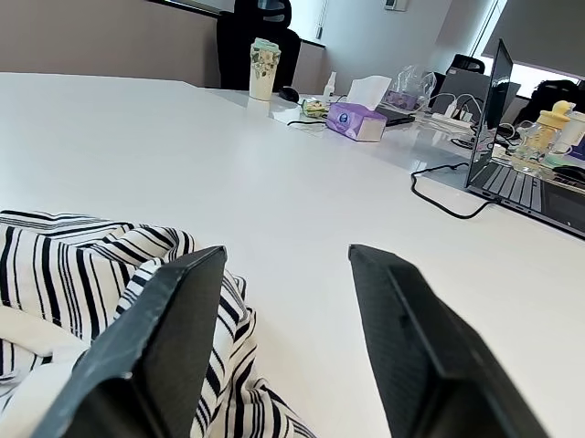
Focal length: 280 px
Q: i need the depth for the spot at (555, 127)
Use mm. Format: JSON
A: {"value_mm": 695}
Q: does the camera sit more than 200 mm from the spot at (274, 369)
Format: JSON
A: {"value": false}
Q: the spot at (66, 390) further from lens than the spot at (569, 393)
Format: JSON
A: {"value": false}
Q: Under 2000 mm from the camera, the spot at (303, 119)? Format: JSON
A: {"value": true}
